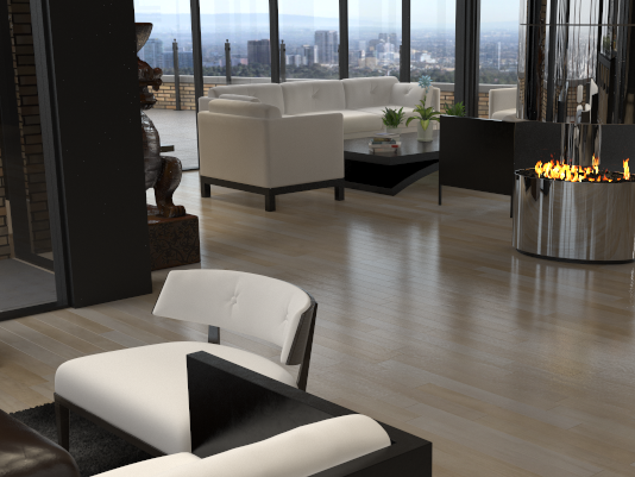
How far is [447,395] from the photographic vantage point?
4.39 meters

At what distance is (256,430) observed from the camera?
2424mm

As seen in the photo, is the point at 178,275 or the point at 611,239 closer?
the point at 178,275

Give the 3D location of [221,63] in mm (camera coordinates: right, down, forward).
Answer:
(-980, -1798, 11102)

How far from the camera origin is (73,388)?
11.5ft

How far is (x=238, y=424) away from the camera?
248cm

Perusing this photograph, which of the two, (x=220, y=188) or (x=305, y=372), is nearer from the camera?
(x=305, y=372)

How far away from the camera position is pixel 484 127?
27.3 feet

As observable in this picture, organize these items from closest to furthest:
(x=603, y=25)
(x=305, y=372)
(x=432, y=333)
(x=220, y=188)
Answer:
(x=305, y=372) → (x=432, y=333) → (x=603, y=25) → (x=220, y=188)

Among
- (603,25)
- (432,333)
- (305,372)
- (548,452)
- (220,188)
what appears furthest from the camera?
(220,188)

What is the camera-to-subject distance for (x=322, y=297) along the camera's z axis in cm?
597

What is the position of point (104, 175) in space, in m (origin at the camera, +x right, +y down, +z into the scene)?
(-1.16, -0.34, 5.85)

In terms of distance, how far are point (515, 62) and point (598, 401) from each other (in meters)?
9.42

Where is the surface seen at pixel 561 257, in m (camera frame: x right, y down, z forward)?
(1.58, 0.12, 6.71)

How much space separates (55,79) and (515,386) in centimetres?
287

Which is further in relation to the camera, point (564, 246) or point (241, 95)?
point (241, 95)

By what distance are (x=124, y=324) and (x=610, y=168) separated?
3223 mm

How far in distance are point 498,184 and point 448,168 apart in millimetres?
552

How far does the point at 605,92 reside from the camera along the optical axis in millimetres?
6400

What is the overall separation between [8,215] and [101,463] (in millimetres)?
2264

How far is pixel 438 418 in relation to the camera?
4.14 meters

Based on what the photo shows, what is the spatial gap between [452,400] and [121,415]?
1.59 metres

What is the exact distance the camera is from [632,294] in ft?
19.4
